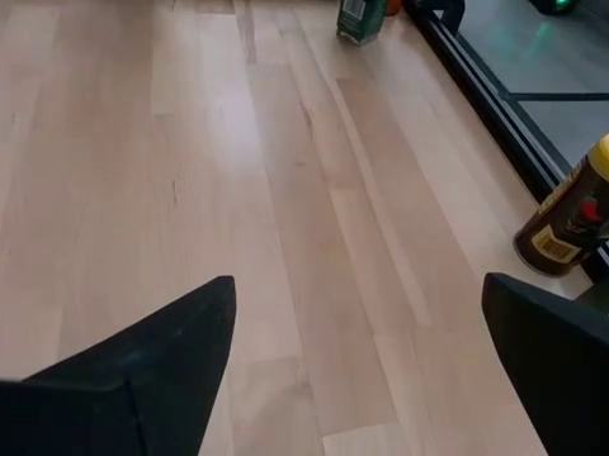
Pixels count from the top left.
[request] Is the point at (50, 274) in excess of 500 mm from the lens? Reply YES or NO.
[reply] NO
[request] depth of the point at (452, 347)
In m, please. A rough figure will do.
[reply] 0.27 m
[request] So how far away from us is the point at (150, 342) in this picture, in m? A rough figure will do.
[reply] 0.07 m
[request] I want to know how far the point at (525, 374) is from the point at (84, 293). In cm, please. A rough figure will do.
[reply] 25 cm
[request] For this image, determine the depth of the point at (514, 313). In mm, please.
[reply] 91 mm
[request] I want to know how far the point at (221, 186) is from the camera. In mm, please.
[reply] 330 mm
